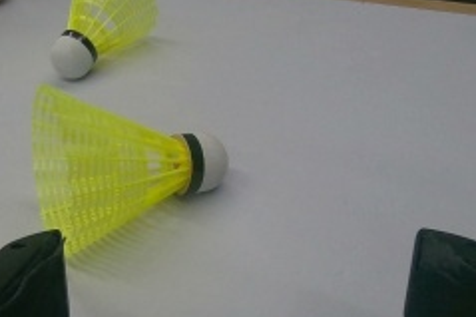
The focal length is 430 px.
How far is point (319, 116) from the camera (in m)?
0.24
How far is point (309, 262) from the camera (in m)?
0.17
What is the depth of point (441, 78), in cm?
27.0
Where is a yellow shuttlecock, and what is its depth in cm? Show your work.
Location: (112, 8)
Endpoints: (64, 31), (148, 31)
Size in pixels = 148 − 64 = 84 px
Actual size ≈ 6.0 cm
Distance from the camera = focal length × actual size / size in pixels = 430 × 6.0 / 84 = 30.7 cm
